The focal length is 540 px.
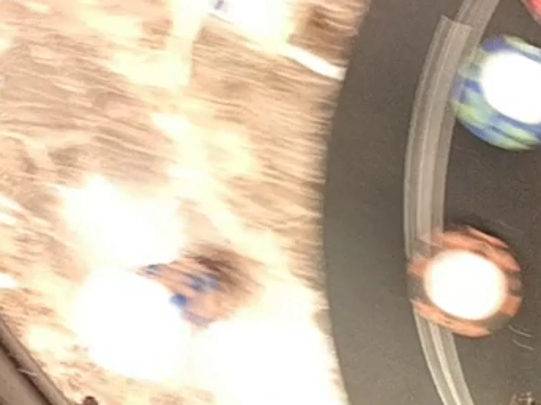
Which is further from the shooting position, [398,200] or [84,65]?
[84,65]

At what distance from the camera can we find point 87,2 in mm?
254

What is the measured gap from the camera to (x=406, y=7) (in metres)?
0.224

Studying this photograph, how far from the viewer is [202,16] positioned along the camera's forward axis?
0.243 metres

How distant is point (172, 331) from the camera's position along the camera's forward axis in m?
0.188

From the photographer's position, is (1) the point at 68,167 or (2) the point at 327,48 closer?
(2) the point at 327,48

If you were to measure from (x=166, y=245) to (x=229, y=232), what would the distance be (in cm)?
3.1

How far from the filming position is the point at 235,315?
0.239m

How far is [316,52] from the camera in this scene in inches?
9.19

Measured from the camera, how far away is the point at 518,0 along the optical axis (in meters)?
0.215

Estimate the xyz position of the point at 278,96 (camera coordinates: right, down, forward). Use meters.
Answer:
(0.003, -0.047, 0.236)

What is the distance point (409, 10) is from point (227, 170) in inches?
4.28

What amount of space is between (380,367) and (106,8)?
21.6 cm

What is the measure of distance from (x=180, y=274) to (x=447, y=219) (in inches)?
4.43

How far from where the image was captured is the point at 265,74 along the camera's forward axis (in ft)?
0.779

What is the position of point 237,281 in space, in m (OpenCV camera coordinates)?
(-0.015, 0.035, 0.239)

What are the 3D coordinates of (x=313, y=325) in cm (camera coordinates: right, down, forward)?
(1.8, 5.4, 23.3)

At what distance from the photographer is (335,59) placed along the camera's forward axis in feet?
0.762

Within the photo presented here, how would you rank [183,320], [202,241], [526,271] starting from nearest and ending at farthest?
[183,320]
[526,271]
[202,241]

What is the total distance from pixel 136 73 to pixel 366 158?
11.6 centimetres

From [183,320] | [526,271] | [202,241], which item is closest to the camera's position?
[183,320]

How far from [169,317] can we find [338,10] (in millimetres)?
150
